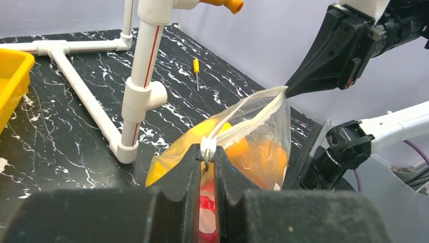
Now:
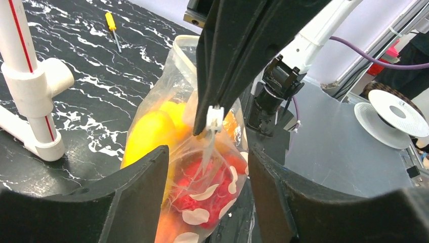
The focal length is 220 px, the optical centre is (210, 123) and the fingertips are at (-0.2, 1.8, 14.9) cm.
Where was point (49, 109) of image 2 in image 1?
[141, 119]
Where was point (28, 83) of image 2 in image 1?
[139, 94]
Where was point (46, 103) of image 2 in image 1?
[142, 113]
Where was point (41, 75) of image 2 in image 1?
[149, 90]
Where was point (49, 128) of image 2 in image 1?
[134, 134]
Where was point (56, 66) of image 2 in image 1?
[159, 87]
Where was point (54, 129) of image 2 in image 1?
[137, 137]
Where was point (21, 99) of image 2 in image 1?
[129, 105]
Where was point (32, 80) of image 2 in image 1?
[142, 92]
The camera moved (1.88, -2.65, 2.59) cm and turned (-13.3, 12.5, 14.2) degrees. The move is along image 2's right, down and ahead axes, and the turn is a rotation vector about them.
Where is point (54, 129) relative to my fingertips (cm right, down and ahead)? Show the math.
Match in image 1: (137, 137)
Lens distortion: small
Corrected for the turn = (137, 137) rotated by (13.3, -12.5, -14.2) degrees = (79, 111)
Parallax in x = 79 - 54 = 25 px
Pixels from centre = 79 - 210 = -131 px
Depth = (focal length × move right - pixels from centre × move ahead) / parallax = (220 × 1.88 - (-131) × 2.59) / 25 = (413.6 - (-339.29)) / 25 = 752.89 / 25 = 30.1 cm
Right of the camera ≈ -21.7 cm
Down from the camera ≈ 0.8 cm
From the fingertips = (right, down, depth) - fingertips = (-21.7, 0.8, 30.1) - (-0.2, 1.8, 14.9) = (-21.5, -1.0, 15.2) cm
Between the fingers? no
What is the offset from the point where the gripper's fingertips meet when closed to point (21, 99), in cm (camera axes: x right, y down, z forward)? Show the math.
Match in image 1: (129, 105)
Lens distortion: small, but the parallax is too slight for a reliable depth
Depth ≈ 22.7 cm
Right of the camera ≈ -19.9 cm
Down from the camera ≈ -2.5 cm
From the fingertips = (right, down, depth) - fingertips = (-19.9, -2.5, 22.7) - (-0.2, 1.8, 14.9) = (-19.7, -4.3, 7.8) cm
Between the fingers? no
